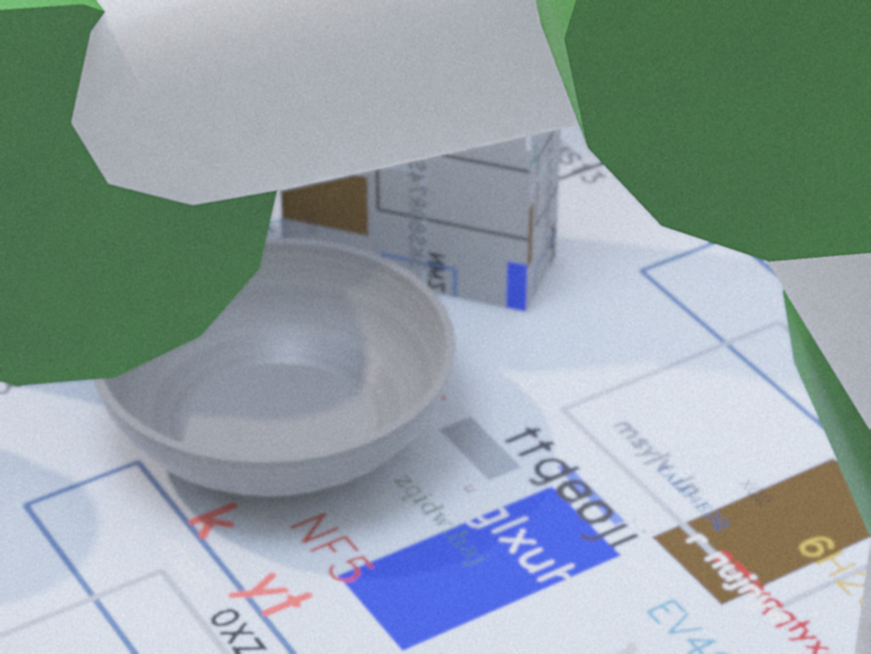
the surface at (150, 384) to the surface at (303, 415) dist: 5 cm
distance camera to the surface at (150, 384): 82 cm
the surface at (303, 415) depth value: 82 cm
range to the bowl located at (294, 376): 83 cm
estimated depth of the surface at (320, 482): 76 cm
